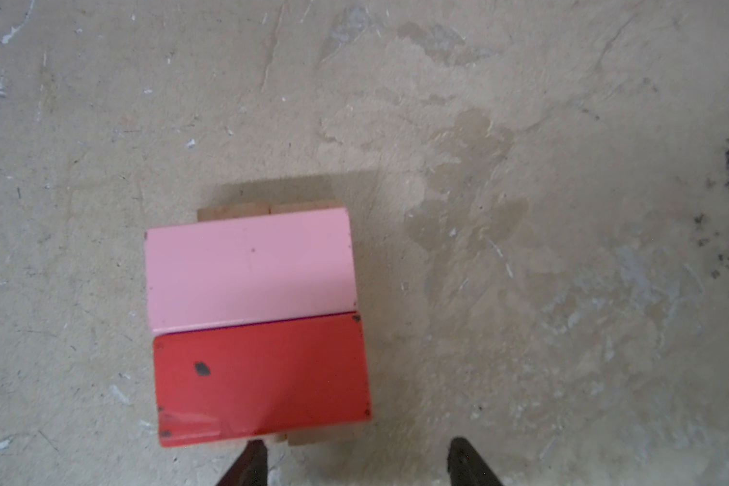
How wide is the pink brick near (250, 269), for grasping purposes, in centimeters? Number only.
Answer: 2.9
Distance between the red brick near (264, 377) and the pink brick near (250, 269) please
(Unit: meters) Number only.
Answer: 0.029
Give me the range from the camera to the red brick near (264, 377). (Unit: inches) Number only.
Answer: 3.6
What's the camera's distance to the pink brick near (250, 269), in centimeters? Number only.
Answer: 9.4
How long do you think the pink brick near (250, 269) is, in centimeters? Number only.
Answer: 6.0
